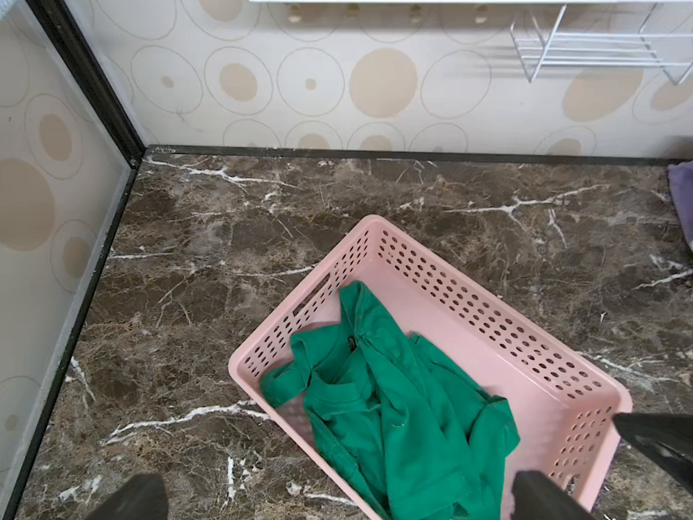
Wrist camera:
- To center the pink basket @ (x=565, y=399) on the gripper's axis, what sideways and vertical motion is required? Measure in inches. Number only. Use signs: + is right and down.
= (10.7, 8.7)
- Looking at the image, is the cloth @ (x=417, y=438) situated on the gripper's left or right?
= right
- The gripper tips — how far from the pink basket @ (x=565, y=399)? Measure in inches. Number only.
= 17.4
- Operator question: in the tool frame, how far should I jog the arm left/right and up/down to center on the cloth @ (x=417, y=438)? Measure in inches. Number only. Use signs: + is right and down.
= (3.3, 8.2)
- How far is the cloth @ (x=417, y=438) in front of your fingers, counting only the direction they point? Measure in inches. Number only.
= 7.9
